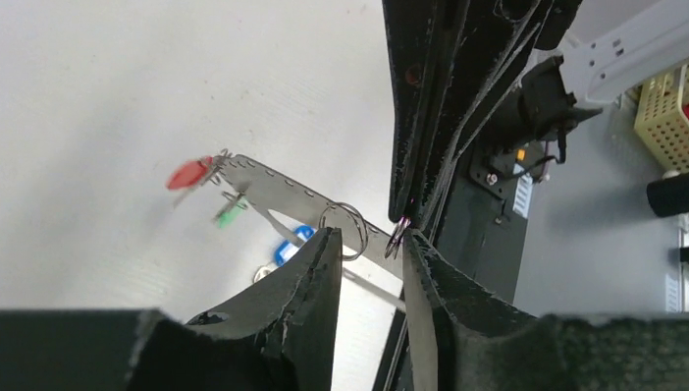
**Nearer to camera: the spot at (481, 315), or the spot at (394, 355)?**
spot at (481, 315)

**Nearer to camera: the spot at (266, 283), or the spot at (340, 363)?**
spot at (266, 283)

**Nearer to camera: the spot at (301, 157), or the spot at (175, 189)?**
spot at (175, 189)

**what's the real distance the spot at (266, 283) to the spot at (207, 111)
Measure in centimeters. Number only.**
34.6

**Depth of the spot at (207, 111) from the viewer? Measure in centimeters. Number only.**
40.9

